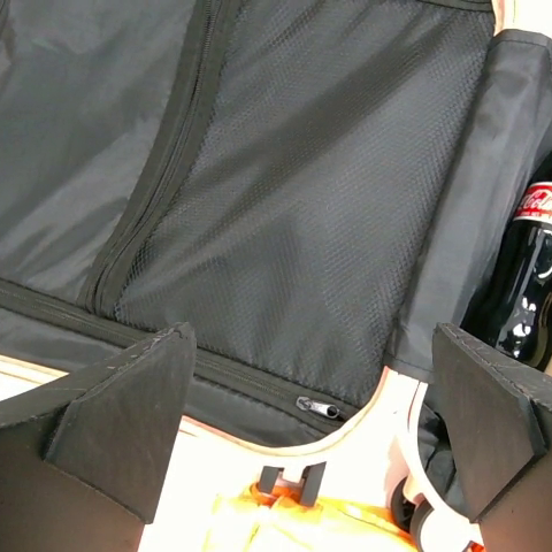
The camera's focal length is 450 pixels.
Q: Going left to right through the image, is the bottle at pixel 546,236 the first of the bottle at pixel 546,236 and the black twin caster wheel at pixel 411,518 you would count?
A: no
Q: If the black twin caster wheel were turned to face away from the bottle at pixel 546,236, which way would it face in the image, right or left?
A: left
